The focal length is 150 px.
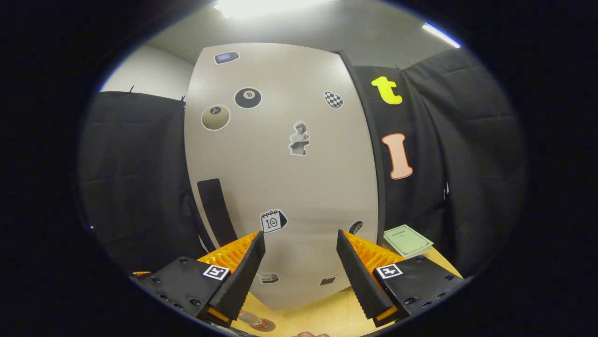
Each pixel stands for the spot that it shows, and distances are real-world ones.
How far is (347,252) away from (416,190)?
923 millimetres

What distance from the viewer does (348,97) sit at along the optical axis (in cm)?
28.5

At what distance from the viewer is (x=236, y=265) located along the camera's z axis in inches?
3.11

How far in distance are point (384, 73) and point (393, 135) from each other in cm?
56.5

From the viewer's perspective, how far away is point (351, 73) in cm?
28.6

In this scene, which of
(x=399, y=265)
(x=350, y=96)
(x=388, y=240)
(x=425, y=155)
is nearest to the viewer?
(x=399, y=265)

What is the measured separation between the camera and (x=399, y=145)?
0.747 metres

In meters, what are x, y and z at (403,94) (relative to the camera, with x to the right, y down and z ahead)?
(0.713, -0.609, 0.715)

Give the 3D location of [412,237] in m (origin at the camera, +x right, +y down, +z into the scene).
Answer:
(0.516, 0.338, 0.484)

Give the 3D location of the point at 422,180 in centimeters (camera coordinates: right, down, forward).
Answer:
(76.5, 5.8, 71.1)

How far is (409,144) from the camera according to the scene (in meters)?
0.732

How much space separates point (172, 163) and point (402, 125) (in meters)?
1.579

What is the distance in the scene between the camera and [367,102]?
11.63 inches

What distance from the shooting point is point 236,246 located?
0.105 metres

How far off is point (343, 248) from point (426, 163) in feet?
3.148

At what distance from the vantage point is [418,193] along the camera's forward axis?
72.0cm

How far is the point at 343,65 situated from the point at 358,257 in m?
0.439

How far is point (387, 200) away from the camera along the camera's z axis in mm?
773

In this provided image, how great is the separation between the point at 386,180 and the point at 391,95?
0.649 meters

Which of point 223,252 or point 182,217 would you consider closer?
point 223,252

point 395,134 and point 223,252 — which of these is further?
point 395,134

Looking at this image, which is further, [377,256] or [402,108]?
[402,108]

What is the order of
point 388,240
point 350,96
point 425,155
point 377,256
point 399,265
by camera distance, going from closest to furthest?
point 399,265 < point 377,256 < point 350,96 < point 388,240 < point 425,155
